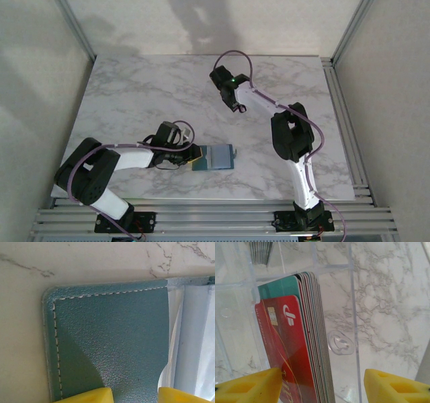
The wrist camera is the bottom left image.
Is the teal folding wallet at (110,338) inside 4 centimetres of the manipulator's finger tips?
(a) No
(b) Yes
Answer:
(b) Yes
